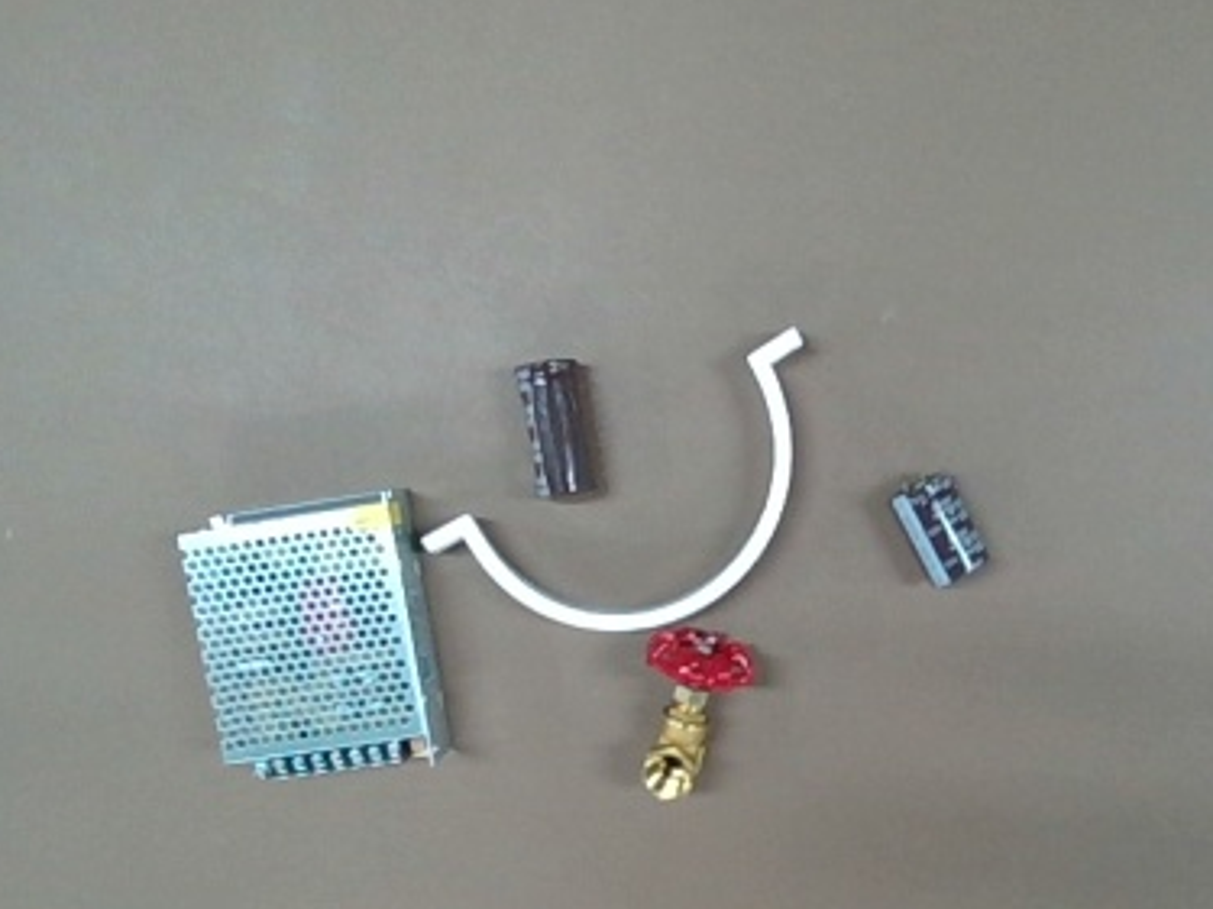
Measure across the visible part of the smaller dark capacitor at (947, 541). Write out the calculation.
Real size ~ 4.8 cm
Opposite edges: (916, 482), (966, 576)
Size in pixels = sqrt((966 - 916)**2 + (576 - 482)**2) = 106 px
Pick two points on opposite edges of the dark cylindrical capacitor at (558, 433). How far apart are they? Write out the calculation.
Real size ~ 6.4 cm
Opposite edges: (549, 359), (567, 500)
Size in pixels = sqrt((567 - 549)**2 + (500 - 359)**2) = 142 px
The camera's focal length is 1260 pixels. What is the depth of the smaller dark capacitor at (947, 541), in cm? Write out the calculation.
Depth = focal length * real size / size in pixels = 1260 * 4.8 / 106 = 57.1 cm
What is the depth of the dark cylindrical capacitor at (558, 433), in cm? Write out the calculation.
Depth = focal length * real size / size in pixels = 1260 * 6.4 / 142 = 56.8 cm
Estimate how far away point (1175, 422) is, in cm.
58.6
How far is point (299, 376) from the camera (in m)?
0.594
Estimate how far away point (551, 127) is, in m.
0.575
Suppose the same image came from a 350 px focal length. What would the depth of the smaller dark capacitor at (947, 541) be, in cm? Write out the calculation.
Depth = focal length * real size / size in pixels = 350 * 4.8 / 106 = 15.8 cm
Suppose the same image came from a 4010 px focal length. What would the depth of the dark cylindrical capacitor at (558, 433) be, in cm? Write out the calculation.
Depth = focal length * real size / size in pixels = 4010 * 6.4 / 142 = 180.7 cm
